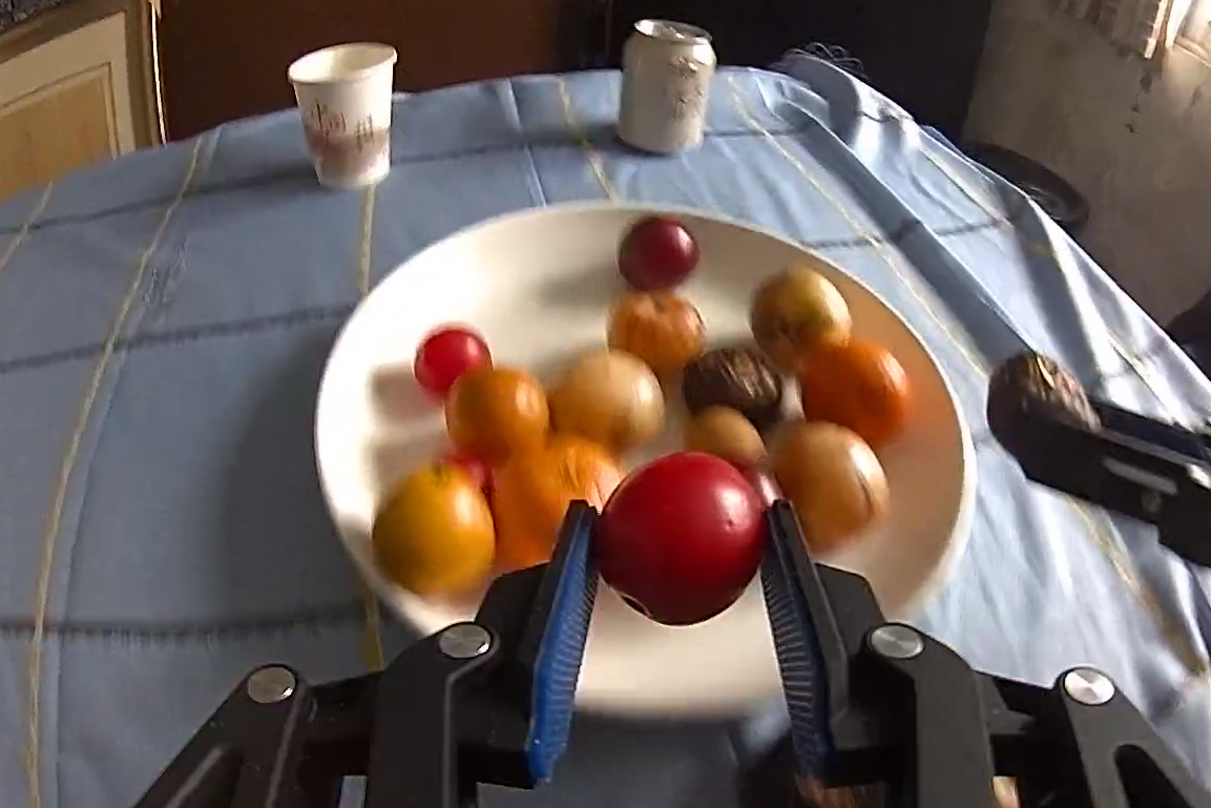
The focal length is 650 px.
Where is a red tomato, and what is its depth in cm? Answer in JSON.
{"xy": [683, 550], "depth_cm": 10.7}
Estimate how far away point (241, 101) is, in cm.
91.9
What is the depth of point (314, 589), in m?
0.193
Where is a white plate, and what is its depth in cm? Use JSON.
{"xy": [940, 406], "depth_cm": 25.8}
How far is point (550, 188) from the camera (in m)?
0.408
